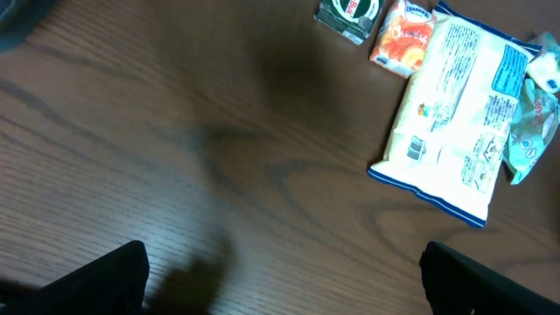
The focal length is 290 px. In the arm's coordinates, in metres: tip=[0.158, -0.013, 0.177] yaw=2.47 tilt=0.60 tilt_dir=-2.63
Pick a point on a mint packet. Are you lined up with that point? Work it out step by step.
Mint packet: at (535, 117)
Going straight down, the gripper lands at: (232, 209)
Offset right in the image ≈ 0.353 m
Offset up in the image ≈ 0.107 m
Image right, in the arm's axes = (cos(yaw), sin(yaw)) = (cos(2.47), sin(2.47)) = (-0.783, 0.622)
Image up, in the arm's axes = (-sin(yaw), cos(yaw)) = (-0.622, -0.783)
Move = offset right · image right + offset up · image up = 0.353 · (-0.783, 0.622) + 0.107 · (-0.622, -0.783) = (-0.343, 0.136) m
Goal = tip + move = (0.158, -0.013) + (-0.343, 0.136) = (-0.185, 0.123) m
Distance to move = √((-0.343)² + 0.136²) = 0.369 m
Lined up (within 0.02 m)? 0.369 ≥ 0.02, so no
